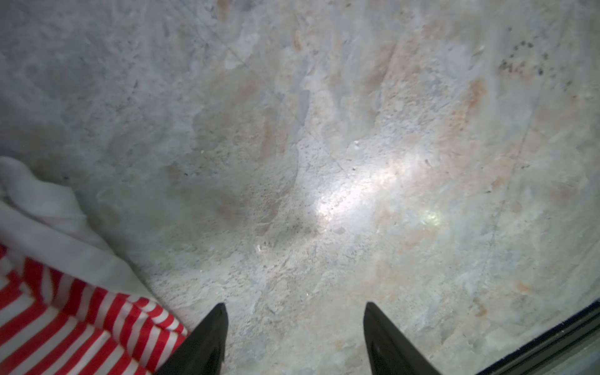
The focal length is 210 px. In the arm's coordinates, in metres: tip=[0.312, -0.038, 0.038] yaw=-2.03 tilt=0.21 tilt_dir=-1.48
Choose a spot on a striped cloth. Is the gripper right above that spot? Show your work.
Striped cloth: at (73, 327)
Where the gripper would land: (284, 262)
Offset right in the image ~ -0.107 m
Offset up in the image ~ -0.016 m
Image right, in the arm's axes = (cos(yaw), sin(yaw)) = (cos(-2.03), sin(-2.03)) = (-0.443, -0.896)
Image up, in the arm's axes = (-sin(yaw), cos(yaw)) = (0.896, -0.443)
Move = offset right * image right + offset up * image up = -0.107 * (-0.443, -0.896) + (-0.016) * (0.896, -0.443) = (0.033, 0.103) m
Goal = tip + move = (0.312, -0.038) + (0.033, 0.103) = (0.345, 0.065) m
Distance to move = sqrt(0.033**2 + 0.103**2) = 0.108 m
Lined up (within 0.02 m)? 0.108 >= 0.02, so no
